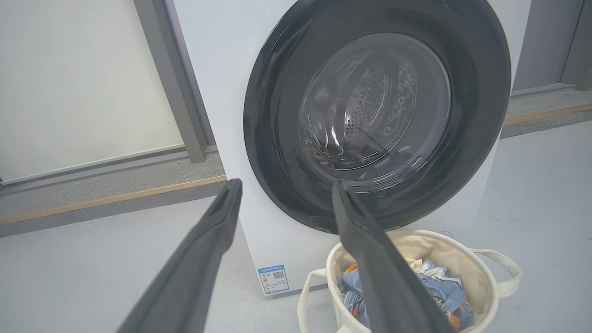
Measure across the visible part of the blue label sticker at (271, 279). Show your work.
Actual span ≈ 6.4 cm
Edges: (261, 282), (286, 276)
Apparent span = √((286 - 261)² + (282 - 276)²) = 26 px
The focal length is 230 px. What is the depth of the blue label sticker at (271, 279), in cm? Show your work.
Distance from the camera = focal length × actual span / apparent span = 230 × 6.4 / 26 = 56.6 cm
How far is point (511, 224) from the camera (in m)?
0.73
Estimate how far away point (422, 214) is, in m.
0.48
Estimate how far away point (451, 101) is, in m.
0.41
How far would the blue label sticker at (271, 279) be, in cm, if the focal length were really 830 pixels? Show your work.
Distance from the camera = focal length × actual span / apparent span = 830 × 6.4 / 26 = 204.3 cm
